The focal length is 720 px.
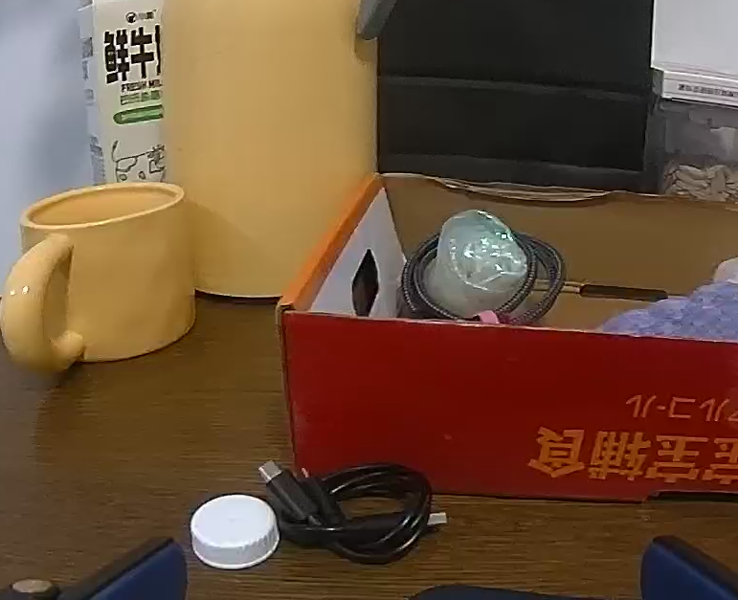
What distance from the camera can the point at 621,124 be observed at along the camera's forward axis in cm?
52.5

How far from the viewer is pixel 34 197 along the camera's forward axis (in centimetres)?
72.4

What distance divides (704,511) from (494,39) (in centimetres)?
40.3

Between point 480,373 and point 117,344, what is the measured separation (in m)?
0.213

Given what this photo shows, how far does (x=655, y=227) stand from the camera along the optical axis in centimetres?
42.4

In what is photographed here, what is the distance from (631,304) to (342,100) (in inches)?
8.55

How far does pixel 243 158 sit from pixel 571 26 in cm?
27.9

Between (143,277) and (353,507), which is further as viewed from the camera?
(143,277)

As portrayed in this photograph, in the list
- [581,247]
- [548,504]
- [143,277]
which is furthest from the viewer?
[581,247]

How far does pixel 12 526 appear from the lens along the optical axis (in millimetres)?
237

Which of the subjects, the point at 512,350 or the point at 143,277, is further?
the point at 143,277

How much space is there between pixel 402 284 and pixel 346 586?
233 mm

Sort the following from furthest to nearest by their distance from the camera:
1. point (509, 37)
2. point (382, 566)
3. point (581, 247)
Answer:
point (509, 37) → point (581, 247) → point (382, 566)

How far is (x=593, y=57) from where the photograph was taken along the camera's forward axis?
1.679ft

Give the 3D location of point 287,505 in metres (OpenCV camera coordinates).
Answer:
(-0.027, 0.067, 0.226)

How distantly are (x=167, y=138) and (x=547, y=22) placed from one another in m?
0.296

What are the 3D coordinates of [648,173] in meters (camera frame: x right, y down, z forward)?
(0.231, -0.109, 0.559)

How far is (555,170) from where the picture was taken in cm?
54.7

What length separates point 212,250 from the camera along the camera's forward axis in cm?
42.7

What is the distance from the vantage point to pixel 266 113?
39.8 cm

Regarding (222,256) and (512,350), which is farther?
(222,256)

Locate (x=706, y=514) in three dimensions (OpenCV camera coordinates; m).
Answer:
(0.124, 0.078, 0.234)

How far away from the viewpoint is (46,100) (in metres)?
0.685
